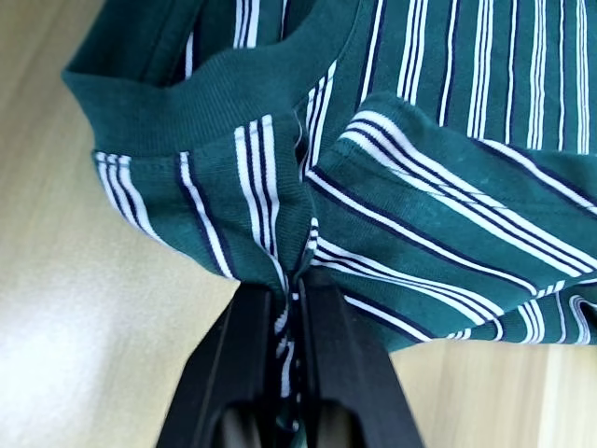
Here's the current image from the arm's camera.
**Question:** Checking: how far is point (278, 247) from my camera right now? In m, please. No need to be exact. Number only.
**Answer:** 0.09

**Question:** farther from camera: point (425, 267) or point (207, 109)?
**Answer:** point (425, 267)

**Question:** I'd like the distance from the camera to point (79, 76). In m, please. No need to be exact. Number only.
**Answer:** 0.09

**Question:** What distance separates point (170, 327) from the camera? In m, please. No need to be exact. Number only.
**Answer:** 0.11

